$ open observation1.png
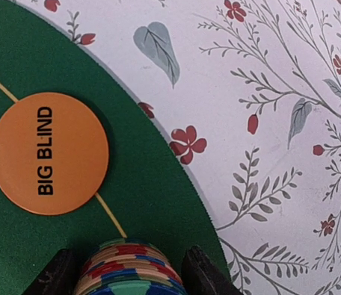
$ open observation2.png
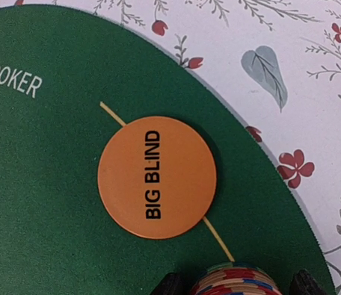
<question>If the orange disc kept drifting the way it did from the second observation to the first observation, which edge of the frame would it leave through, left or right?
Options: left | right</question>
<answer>left</answer>
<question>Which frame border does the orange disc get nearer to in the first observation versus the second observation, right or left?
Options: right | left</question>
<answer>left</answer>
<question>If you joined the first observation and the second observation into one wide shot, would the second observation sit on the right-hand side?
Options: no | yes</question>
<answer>no</answer>
